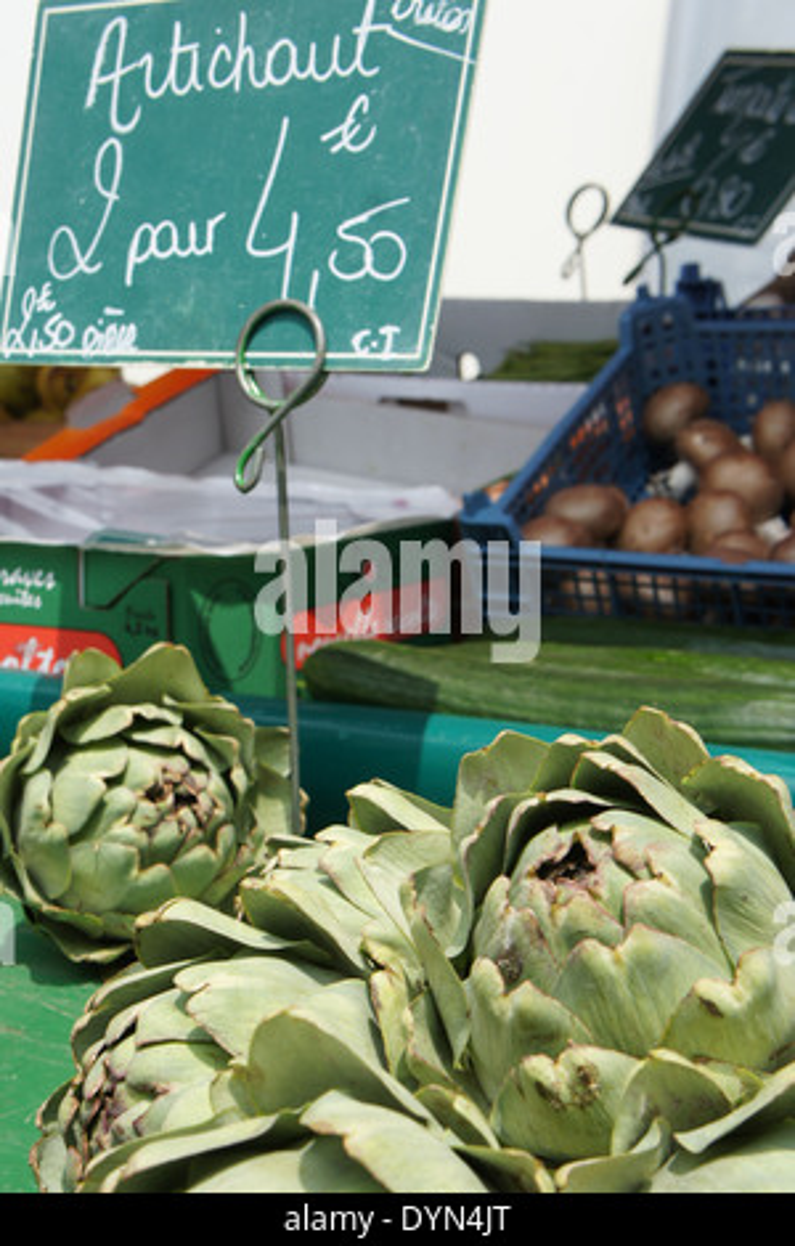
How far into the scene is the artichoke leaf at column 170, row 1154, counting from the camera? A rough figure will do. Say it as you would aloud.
Forty-five centimetres
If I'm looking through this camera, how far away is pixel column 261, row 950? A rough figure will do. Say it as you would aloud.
Fifty centimetres
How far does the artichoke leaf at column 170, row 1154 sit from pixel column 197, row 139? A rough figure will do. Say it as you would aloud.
Thirty-two centimetres
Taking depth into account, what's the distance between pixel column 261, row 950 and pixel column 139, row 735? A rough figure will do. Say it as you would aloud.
Eleven centimetres
